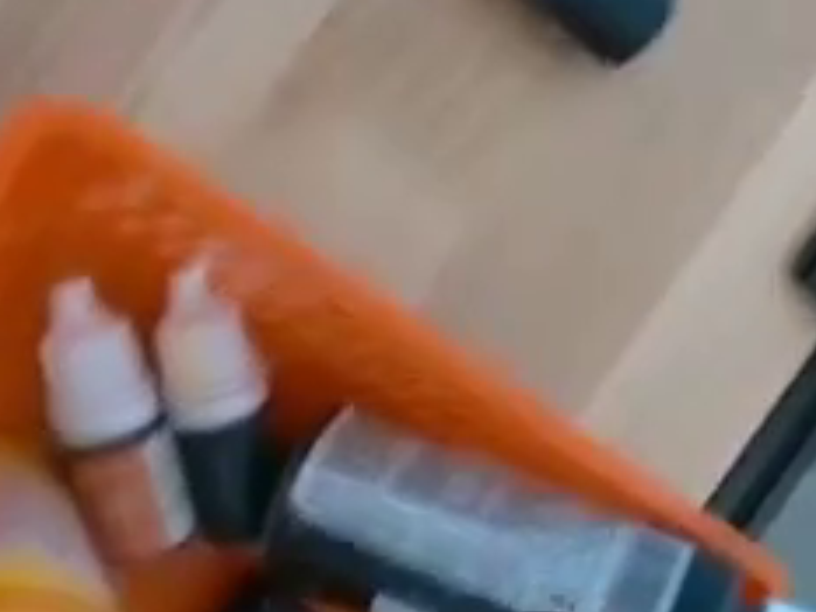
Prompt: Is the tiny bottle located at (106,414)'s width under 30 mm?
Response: yes

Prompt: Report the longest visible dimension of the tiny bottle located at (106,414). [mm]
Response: 44 mm

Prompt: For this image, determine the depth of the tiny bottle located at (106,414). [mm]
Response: 168 mm

